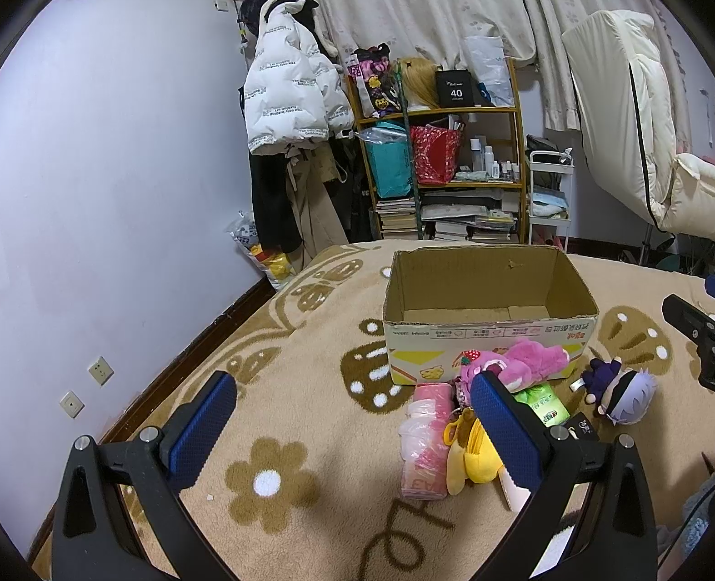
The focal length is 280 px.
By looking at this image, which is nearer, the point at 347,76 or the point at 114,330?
the point at 114,330

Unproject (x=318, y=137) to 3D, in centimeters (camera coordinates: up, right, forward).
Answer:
(54.2, -13.7, 88.5)

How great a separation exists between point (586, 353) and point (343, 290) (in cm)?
43.5

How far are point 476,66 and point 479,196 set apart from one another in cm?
58.9

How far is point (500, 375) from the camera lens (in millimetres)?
210

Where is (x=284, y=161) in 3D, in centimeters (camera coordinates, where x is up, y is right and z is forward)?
(54.0, -30.5, 106.2)

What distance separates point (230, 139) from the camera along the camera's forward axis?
1.125 m

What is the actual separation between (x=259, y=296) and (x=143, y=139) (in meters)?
0.988

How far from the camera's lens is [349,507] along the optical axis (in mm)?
218

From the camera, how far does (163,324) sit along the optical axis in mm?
970

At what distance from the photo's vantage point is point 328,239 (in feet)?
4.274

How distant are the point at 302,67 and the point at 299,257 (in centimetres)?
85.3

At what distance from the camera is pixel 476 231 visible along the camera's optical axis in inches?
46.93

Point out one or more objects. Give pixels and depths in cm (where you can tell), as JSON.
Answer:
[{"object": "purple-haired doll", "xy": [622, 396]}, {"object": "pink plush", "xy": [535, 360], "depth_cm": 21.9}, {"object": "yellow plush", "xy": [472, 455], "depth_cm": 19.6}, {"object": "green tissue pack", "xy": [542, 403], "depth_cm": 23.7}, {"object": "cluttered shelf", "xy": [449, 169], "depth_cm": 106.2}, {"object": "wall", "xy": [108, 178]}]

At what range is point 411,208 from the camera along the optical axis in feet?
3.812

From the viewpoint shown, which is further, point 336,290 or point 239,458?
point 336,290

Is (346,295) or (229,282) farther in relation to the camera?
(229,282)

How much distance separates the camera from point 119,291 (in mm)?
786
